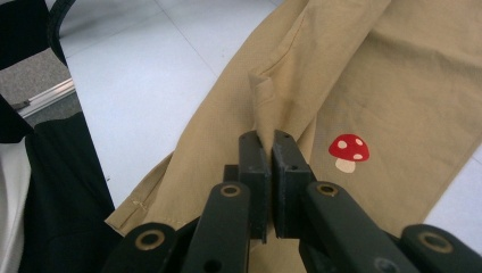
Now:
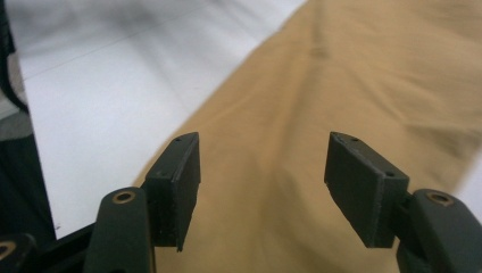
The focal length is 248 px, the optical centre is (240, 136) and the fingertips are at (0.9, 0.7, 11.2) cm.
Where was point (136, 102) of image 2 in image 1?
[169, 71]
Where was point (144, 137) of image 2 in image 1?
[178, 100]
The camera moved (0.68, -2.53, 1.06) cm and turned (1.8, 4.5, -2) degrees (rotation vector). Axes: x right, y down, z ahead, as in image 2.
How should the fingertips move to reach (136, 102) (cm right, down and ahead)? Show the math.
Same point in image 1: (169, 71)
Lens distortion: small
Corrected for the turn = (169, 71) rotated by (-1.8, -4.5, 2) degrees = (150, 75)
Shift in y = 75 - 102 = -27 px
Pixels from centre = 75 - 136 = -61 px
Depth = (focal length * move down - pixels from centre * move ahead) / shift = (248 * (-2.53) - (-61) * 1.06) / (-27) = (-627.44 - (-64.66)) / (-27) = -562.78 / (-27) = 20.8 cm
Right of the camera = (x - centre x) * depth / focal length = (136 - 240) * 20.8 / 248 = -8.7 cm
Down from the camera = (y - centre y) * depth / focal length = (102 - 136) * 20.8 / 248 = -2.9 cm
Offset = (right, down, depth) - fingertips = (-8.7, -2.9, 20.8) - (0.9, 0.7, 11.2) = (-9.6, -3.6, 9.6) cm
Is that point where the fingertips would close? no
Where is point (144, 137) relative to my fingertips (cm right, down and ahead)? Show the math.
Same point in image 1: (178, 100)
Lens distortion: small
Corrected for the turn = (178, 100) rotated by (-1.8, -4.5, 2) degrees = (158, 105)
Shift in y = 105 - 137 = -32 px
Pixels from centre = 105 - 136 = -31 px
Depth = (focal length * move down - pixels from centre * move ahead) / shift = (248 * (-2.53) - (-31) * 1.06) / (-32) = (-627.44 - (-32.86)) / (-32) = -594.58 / (-32) = 18.6 cm
Right of the camera = (x - centre x) * depth / focal length = (144 - 240) * 18.6 / 248 = -7.2 cm
Down from the camera = (y - centre y) * depth / focal length = (137 - 136) * 18.6 / 248 = 0.1 cm
Offset = (right, down, depth) - fingertips = (-7.2, 0.1, 18.6) - (0.9, 0.7, 11.2) = (-8.1, -0.6, 7.4) cm
Is that point where the fingertips would close? no
